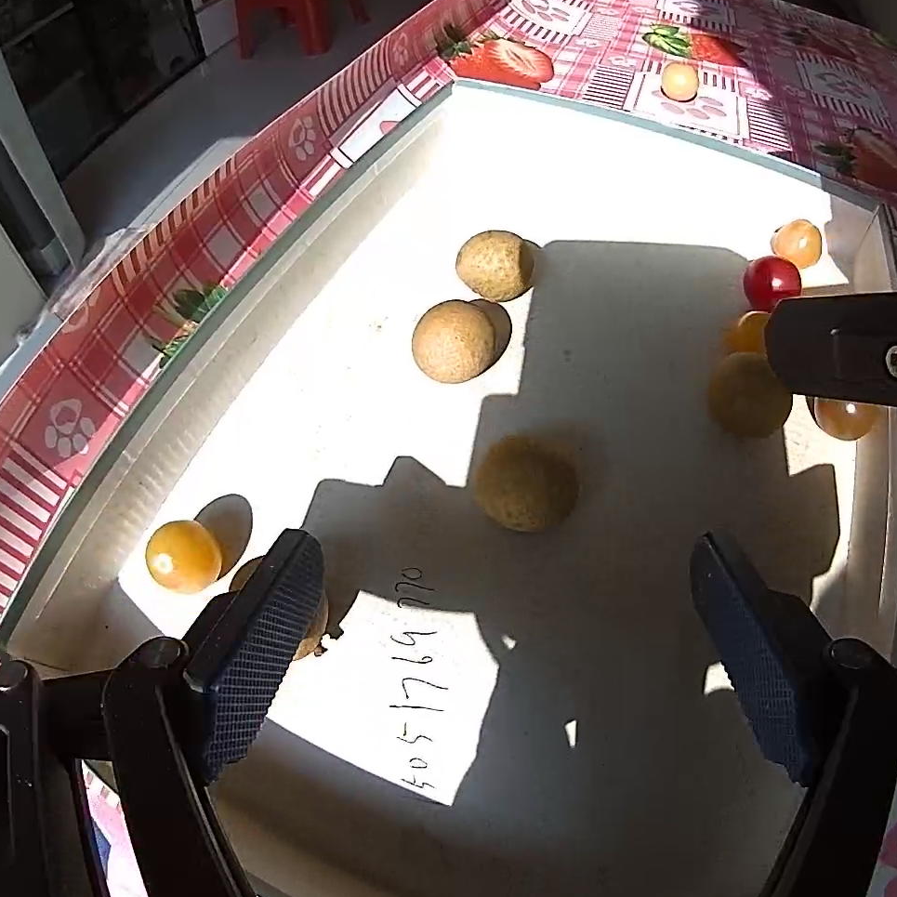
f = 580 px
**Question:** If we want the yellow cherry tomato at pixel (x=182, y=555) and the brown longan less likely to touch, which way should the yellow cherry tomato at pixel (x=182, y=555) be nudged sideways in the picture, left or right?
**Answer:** Left.

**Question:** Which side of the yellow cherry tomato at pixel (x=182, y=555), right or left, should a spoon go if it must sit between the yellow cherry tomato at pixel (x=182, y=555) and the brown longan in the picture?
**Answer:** Right.

